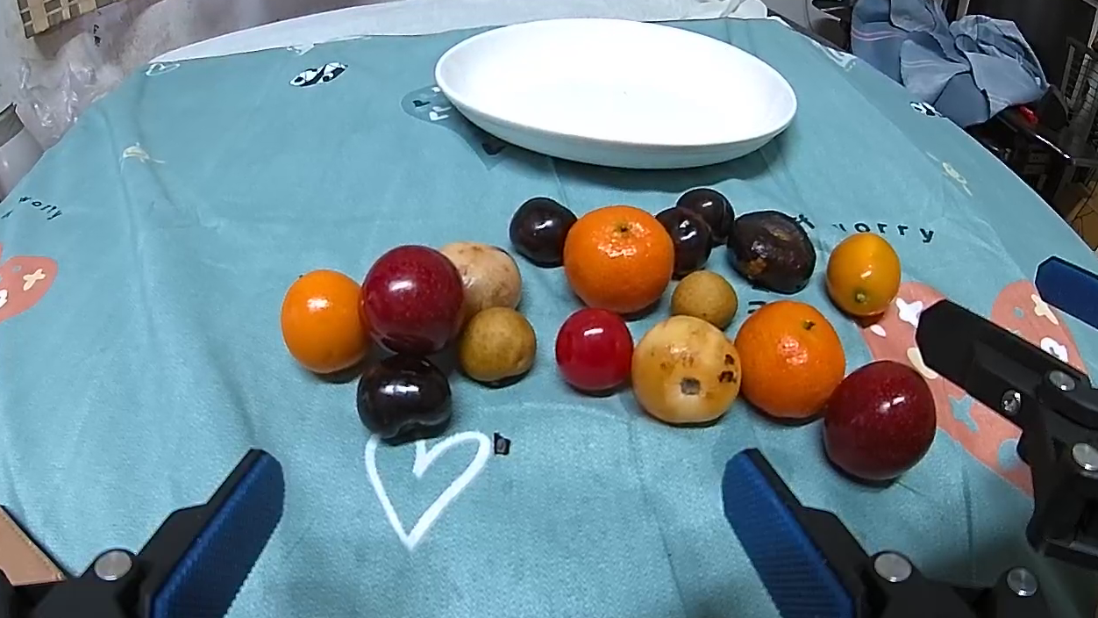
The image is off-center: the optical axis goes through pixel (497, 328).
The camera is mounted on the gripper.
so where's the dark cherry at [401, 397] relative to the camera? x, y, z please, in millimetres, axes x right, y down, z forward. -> -32, 32, 171
